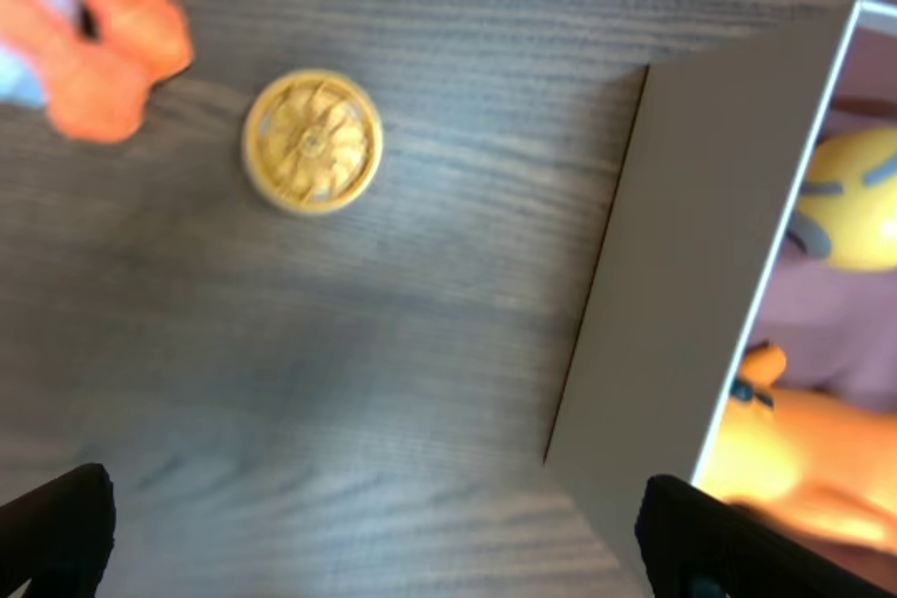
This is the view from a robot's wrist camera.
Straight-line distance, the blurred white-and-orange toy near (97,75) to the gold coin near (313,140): 0.071 metres.
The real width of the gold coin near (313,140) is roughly 0.051 metres.
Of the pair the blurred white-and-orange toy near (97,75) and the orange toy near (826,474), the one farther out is the orange toy.
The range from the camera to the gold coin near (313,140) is 0.197 metres.
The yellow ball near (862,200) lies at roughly 0.199 metres from the camera.
